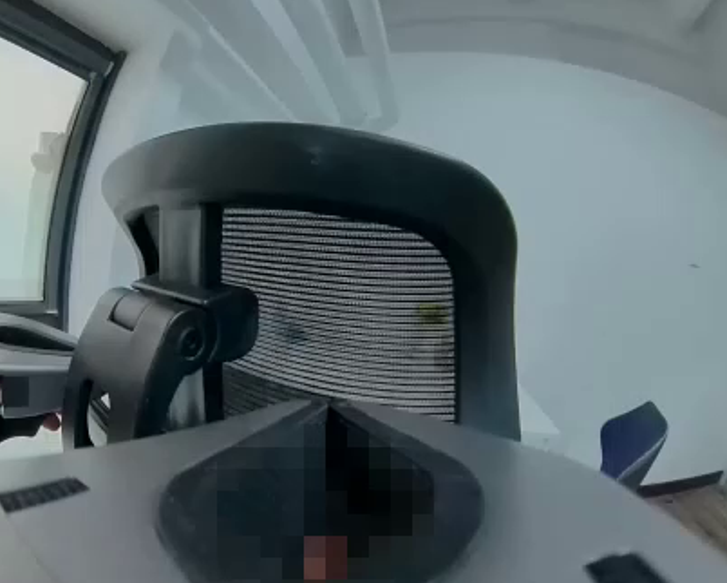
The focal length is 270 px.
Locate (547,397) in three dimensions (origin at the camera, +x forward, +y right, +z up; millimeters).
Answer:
(1153, 869, -504)

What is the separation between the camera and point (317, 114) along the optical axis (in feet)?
4.610

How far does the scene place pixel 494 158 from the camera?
1239 millimetres

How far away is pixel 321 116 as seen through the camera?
1.423 meters

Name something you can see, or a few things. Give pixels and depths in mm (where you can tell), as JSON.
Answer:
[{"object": "black pivot joint", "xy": [161, 339], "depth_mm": 76}, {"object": "blue chair", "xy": [635, 448]}]

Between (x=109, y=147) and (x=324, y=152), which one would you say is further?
(x=109, y=147)

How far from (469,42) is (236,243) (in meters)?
1.986

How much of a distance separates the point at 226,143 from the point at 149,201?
0.060 metres

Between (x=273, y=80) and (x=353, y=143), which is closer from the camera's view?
(x=353, y=143)

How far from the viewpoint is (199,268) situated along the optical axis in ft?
0.354

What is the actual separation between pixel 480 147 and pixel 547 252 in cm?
61.5

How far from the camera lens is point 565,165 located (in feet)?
3.786

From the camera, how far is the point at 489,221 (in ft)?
0.325

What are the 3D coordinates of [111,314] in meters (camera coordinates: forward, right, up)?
(0.083, -0.100, -0.011)

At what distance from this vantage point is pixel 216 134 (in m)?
0.082

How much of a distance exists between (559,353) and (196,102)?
1.839m

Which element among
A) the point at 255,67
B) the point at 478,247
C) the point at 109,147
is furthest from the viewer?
the point at 255,67

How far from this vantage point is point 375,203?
0.296ft
